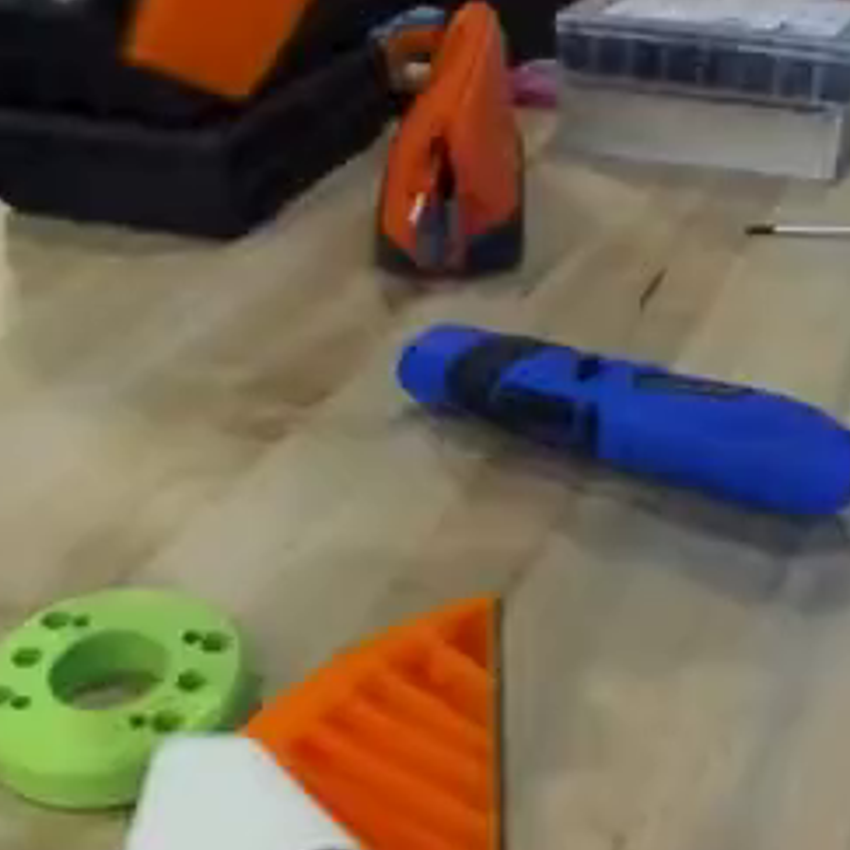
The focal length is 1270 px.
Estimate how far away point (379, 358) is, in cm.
61.7
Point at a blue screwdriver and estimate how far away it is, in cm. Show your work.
Pixel: (729, 442)
Endpoints: (645, 474), (672, 373)
Span in pixels = √((672 - 645)² + (474 - 373)²) = 105 px
Actual span ≈ 4.2 cm
Depth = focal length × actual span / span in pixels = 1270 × 4.2 / 105 = 50.8 cm
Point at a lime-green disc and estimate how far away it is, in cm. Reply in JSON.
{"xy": [117, 673], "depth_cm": 42.7}
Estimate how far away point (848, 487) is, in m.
0.48
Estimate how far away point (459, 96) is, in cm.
66.1
